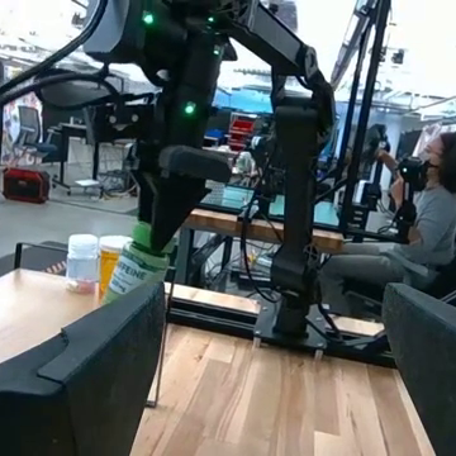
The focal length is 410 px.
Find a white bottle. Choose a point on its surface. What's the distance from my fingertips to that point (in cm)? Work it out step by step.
Where the fingertips would meet: pixel (284, 302), depth ≈ 11.0 cm
White bottle: pixel (84, 245), depth ≈ 48.6 cm
Forward = object depth − fingertip depth = 48.6 − 11.0 = 37.6 cm
Right of the fingertips ≈ -20.2 cm
Down from the fingertips ≈ -0.2 cm
Distance = √(forward² + right² + down²) = √(37.6² + (-20.2)² + (-0.2)²) = 42.7 cm
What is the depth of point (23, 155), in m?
5.28
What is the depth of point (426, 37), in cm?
464.3
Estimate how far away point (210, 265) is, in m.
2.76
